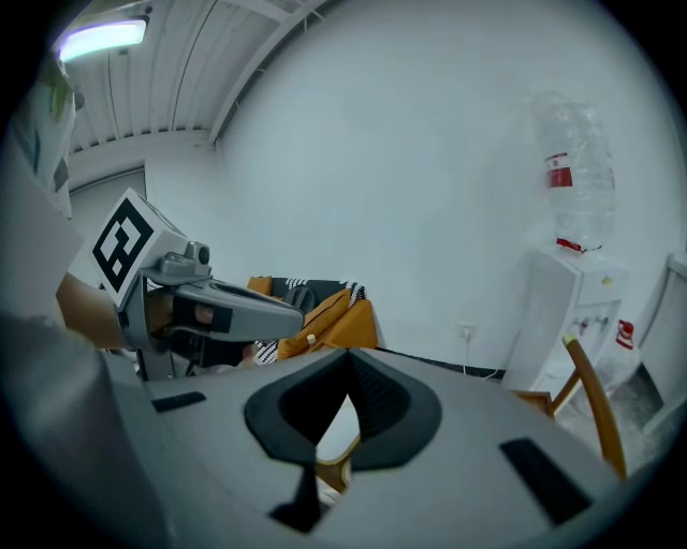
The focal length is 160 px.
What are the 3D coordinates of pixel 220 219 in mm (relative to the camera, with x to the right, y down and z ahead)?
(-1784, -749, 1866)

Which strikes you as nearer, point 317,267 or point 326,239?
point 326,239

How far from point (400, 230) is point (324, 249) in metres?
0.569

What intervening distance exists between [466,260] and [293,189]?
1.230 meters

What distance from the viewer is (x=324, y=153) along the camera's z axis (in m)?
0.869

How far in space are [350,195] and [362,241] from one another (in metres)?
0.280

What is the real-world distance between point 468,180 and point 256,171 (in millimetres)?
1787

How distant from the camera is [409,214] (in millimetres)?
729

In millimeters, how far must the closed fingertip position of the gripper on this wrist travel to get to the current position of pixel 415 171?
801

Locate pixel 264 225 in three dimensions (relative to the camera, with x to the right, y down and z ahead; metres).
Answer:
(-0.862, -0.487, 1.537)

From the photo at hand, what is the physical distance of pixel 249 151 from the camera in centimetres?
132.8

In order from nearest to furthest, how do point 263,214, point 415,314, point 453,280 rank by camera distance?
point 453,280 → point 415,314 → point 263,214

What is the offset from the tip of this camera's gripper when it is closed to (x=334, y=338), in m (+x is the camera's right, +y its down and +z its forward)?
(-0.056, 0.273, 0.651)

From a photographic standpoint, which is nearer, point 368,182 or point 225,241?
point 368,182

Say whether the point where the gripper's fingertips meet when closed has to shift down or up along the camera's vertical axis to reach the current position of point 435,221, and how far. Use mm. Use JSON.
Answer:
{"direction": "up", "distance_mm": 287}

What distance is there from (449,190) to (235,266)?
253.3 cm

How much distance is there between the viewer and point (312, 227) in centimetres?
114.5

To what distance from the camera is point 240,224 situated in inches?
77.18

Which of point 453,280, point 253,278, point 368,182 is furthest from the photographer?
point 253,278

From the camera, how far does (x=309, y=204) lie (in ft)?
3.572

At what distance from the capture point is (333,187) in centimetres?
92.3

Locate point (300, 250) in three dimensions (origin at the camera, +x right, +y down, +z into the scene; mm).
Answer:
(-397, -185, 1314)

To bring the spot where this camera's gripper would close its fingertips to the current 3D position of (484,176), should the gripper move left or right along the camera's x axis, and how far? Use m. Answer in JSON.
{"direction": "right", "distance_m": 0.554}

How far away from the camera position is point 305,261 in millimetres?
1320

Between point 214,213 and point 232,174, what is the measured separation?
1.980ft

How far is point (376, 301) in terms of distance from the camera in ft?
3.353

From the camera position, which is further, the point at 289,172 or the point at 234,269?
the point at 234,269
